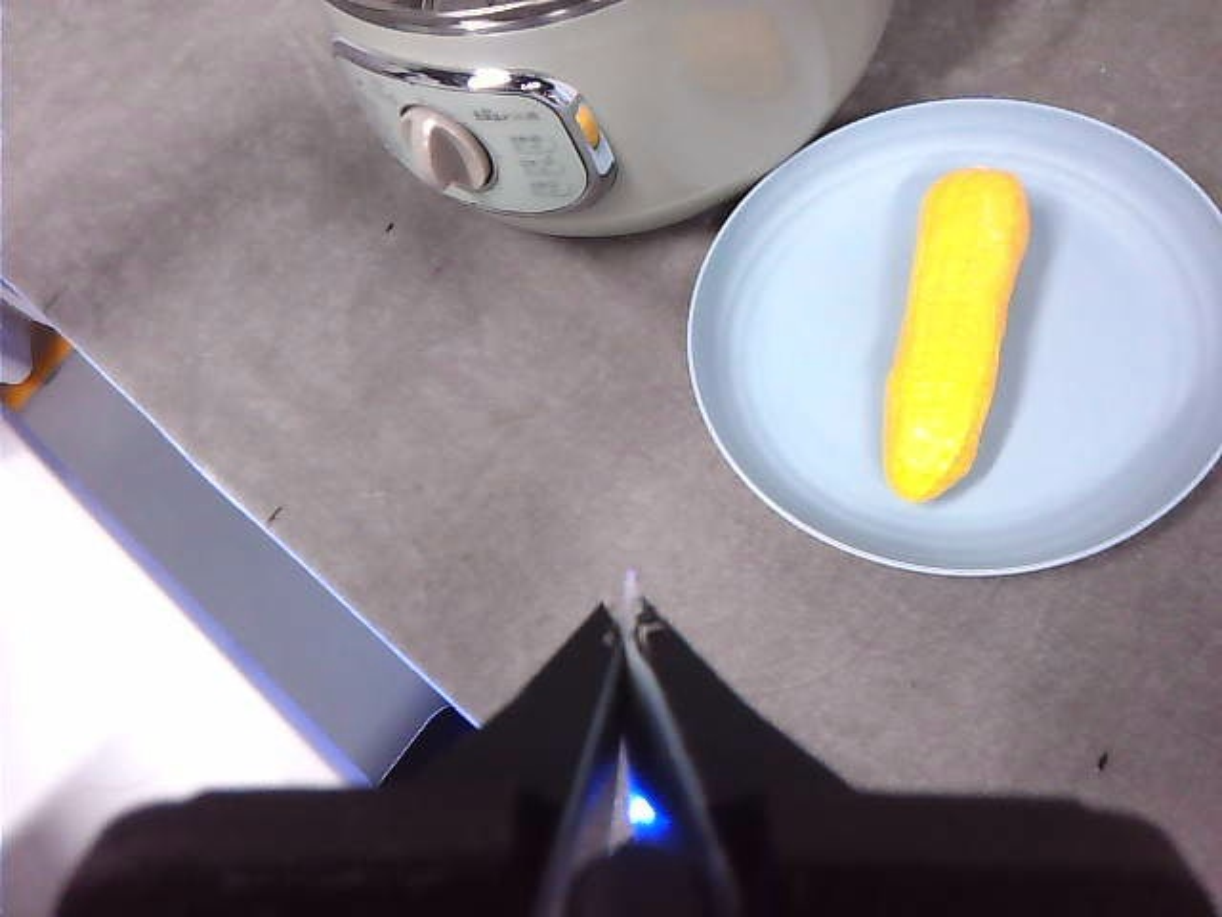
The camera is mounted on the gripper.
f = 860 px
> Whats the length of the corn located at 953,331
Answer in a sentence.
Based on the photo, the length of the corn located at 953,331 is estimated at 12.9 cm.
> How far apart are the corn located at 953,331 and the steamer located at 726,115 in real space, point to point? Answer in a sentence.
The corn located at 953,331 and the steamer located at 726,115 sit about 11.8 cm from each other.
